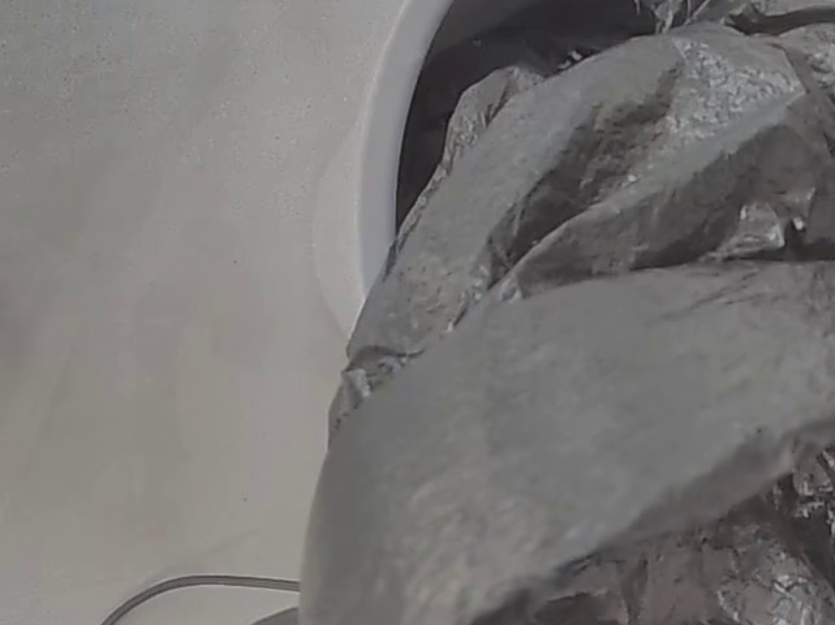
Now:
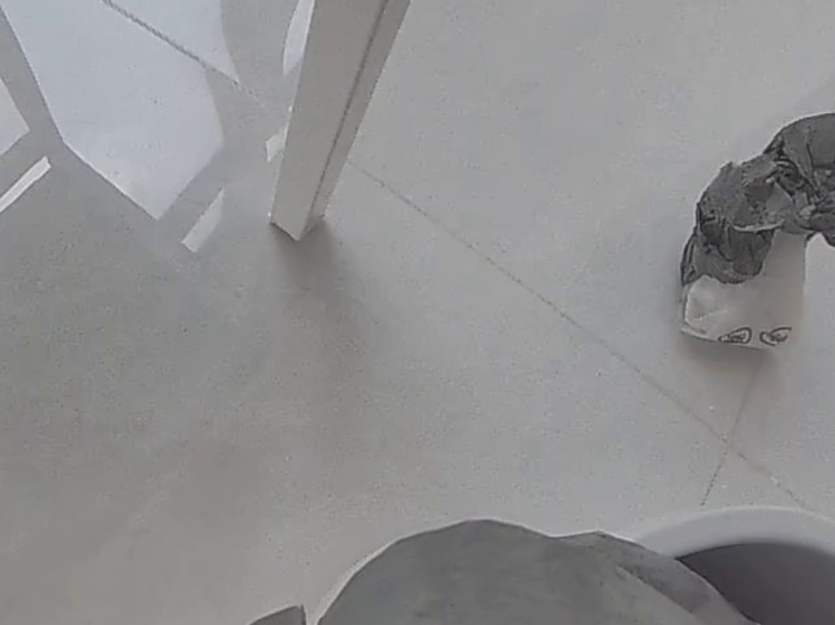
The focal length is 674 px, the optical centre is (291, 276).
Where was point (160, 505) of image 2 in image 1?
[157, 116]
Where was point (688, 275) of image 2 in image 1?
out of view
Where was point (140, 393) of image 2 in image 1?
[116, 19]
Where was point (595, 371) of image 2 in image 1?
out of view
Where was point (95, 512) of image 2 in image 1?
[96, 136]
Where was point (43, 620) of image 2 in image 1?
[69, 252]
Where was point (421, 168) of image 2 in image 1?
out of view
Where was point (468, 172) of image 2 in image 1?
out of view
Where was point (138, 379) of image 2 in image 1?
[112, 6]
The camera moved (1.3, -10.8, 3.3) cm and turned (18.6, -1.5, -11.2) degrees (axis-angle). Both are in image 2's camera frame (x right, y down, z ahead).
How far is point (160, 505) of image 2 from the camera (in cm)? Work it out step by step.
In image 1: (157, 116)
Lens distortion: too large to triangulate
Estimated depth ~ 36.5 cm
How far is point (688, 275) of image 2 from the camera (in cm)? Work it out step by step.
In image 1: out of view, so can't triangulate
Estimated depth ~ 41.5 cm
